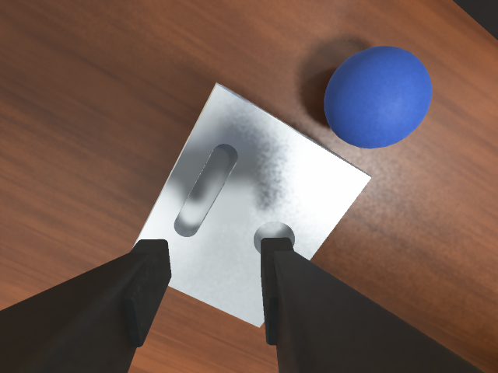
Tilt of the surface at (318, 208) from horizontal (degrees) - 0 deg
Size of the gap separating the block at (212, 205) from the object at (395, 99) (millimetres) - 7 millimetres
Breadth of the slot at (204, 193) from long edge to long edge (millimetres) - 10 millimetres
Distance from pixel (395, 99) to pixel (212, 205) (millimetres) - 79 millimetres
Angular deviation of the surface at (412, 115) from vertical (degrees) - 65 deg
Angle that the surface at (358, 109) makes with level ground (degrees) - 37 deg
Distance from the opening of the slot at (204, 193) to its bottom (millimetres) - 6 millimetres
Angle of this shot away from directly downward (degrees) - 18 deg
